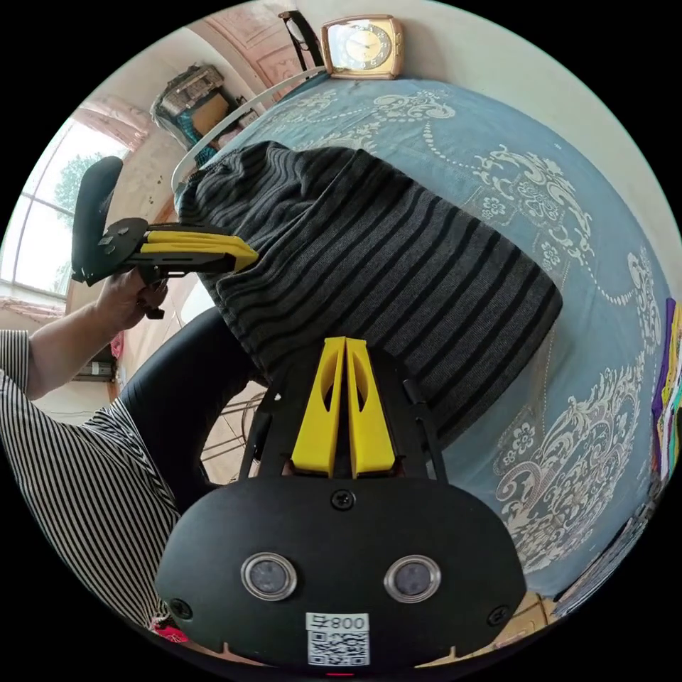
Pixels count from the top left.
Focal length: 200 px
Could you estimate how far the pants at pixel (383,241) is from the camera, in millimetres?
239 mm
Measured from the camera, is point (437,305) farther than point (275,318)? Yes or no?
no
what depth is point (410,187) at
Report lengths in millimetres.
218 mm
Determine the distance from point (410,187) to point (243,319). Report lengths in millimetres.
305 mm
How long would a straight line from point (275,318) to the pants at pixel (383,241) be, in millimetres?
182 mm
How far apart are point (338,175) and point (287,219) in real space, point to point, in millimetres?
131 mm
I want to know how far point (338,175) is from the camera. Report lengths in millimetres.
225 mm
